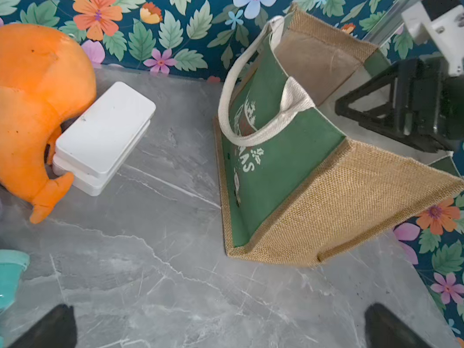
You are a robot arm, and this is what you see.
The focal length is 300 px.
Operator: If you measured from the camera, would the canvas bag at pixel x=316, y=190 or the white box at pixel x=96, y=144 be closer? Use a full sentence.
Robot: Comparing the canvas bag at pixel x=316, y=190 with the white box at pixel x=96, y=144, the nearer to the camera is the canvas bag.
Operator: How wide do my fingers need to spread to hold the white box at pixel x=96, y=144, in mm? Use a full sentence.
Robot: The physical width of the white box at pixel x=96, y=144 comes out to 71 mm.
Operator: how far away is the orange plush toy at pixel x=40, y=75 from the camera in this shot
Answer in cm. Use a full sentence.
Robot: The z-distance from the camera to the orange plush toy at pixel x=40, y=75 is 33.1 cm.
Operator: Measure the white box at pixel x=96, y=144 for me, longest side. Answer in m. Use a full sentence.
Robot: The actual length of the white box at pixel x=96, y=144 is close to 0.135 m.
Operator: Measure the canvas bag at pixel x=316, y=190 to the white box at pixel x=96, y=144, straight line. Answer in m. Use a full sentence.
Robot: The canvas bag at pixel x=316, y=190 and the white box at pixel x=96, y=144 are 0.255 m apart.
